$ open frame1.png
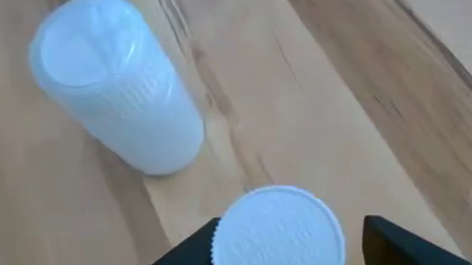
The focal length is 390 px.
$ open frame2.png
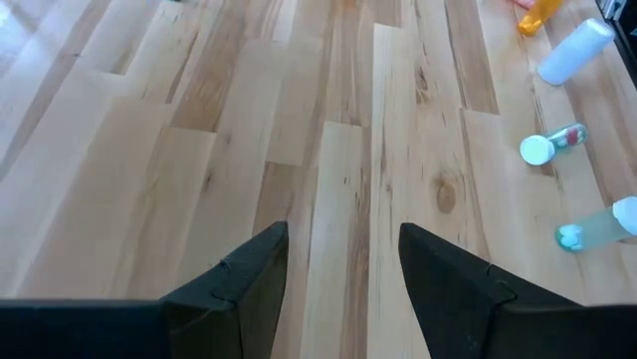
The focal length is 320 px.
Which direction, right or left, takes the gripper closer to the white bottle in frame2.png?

Right.

